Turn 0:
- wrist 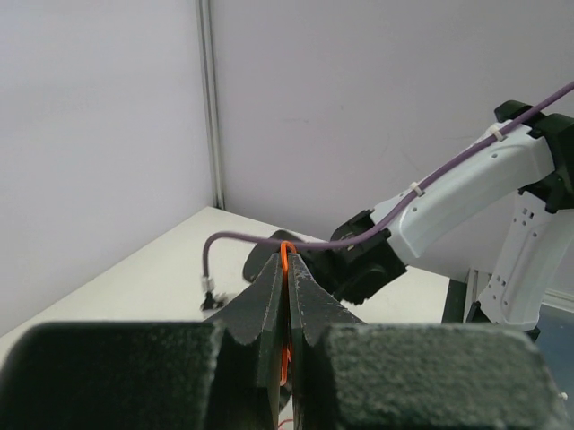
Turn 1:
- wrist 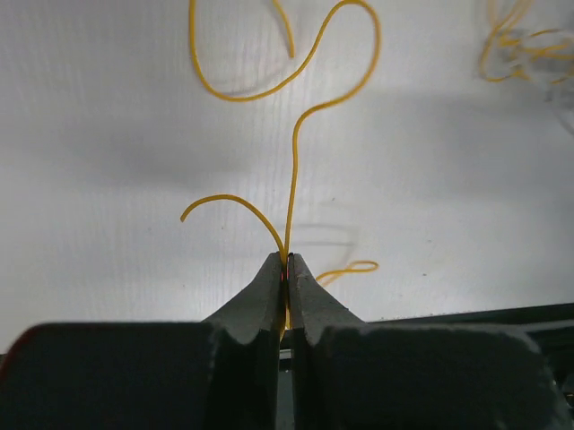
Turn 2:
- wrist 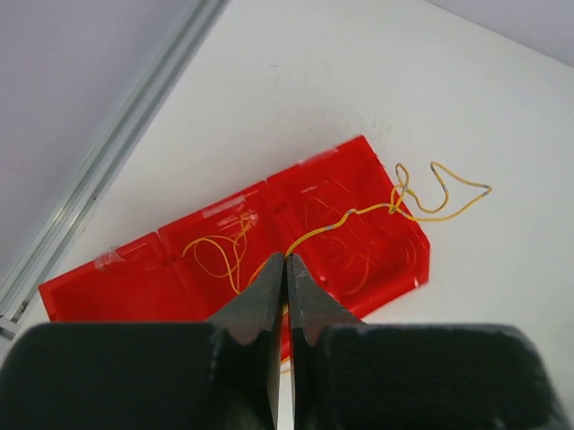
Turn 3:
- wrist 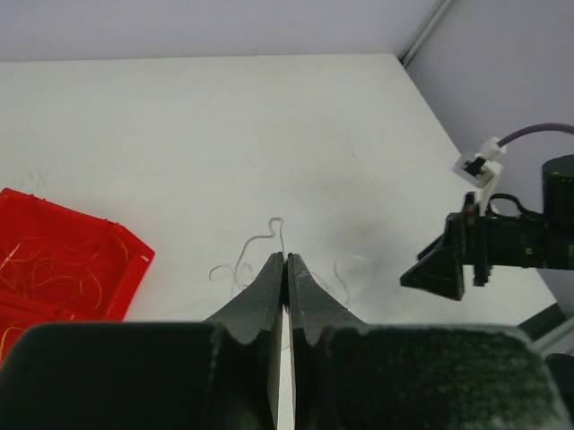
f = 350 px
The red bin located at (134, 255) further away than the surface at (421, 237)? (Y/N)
N
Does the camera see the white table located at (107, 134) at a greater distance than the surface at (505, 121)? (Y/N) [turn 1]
N
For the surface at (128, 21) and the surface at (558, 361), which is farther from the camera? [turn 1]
The surface at (558, 361)
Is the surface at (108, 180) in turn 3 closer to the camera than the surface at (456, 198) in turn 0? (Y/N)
N
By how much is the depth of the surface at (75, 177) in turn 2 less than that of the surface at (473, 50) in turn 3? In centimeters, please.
32.9 cm
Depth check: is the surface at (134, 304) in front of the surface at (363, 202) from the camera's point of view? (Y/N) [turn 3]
Y
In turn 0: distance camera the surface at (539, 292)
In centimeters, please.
44.6 cm
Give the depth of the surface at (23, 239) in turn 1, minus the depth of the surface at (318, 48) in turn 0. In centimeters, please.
-60.0 cm
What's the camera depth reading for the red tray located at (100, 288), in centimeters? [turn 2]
34.5 cm
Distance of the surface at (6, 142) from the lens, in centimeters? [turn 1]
15.3 cm
